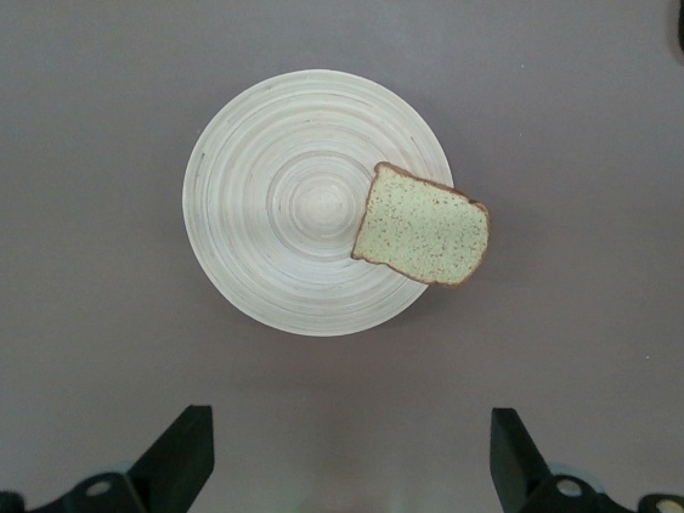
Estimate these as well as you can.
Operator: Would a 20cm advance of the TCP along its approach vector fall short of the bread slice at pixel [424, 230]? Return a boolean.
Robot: true
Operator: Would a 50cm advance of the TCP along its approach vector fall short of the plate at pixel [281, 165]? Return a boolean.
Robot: false
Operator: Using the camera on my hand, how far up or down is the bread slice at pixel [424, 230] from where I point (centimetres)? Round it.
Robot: up: 4cm
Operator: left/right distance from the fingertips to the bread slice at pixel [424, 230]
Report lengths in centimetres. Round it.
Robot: right: 5cm
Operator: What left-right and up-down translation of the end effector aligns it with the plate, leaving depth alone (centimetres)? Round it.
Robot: left: 11cm, up: 11cm
